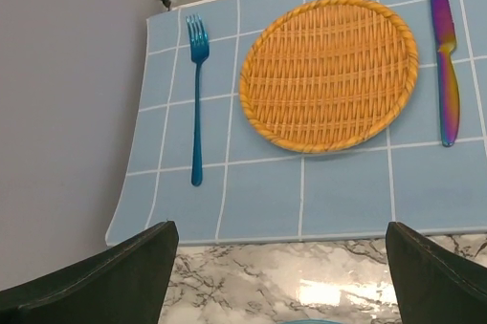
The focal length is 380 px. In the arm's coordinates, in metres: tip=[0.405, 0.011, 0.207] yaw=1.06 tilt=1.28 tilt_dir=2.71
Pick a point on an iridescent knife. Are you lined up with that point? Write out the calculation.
Iridescent knife: at (439, 1)
Where the gripper would land if lowered vertically: (348, 290)
Gap right in the image ≈ 0.112 m
Gap up in the image ≈ 0.279 m
Image right, in the arm's axes = (cos(yaw), sin(yaw)) = (cos(1.06), sin(1.06)) = (0.489, 0.872)
Image up, in the arm's axes = (-sin(yaw), cos(yaw)) = (-0.872, 0.489)
Move = gap right × image right + gap up × image up = 0.112 × (0.489, 0.872) + 0.279 × (-0.872, 0.489) = (-0.189, 0.234) m
Target = tip + move = (0.405, 0.011) + (-0.189, 0.234) = (0.216, 0.245) m
Distance to move = √((-0.189)² + 0.234²) = 0.301 m
Lined up (within 0.02 m)? 0.301 ≥ 0.02, so no
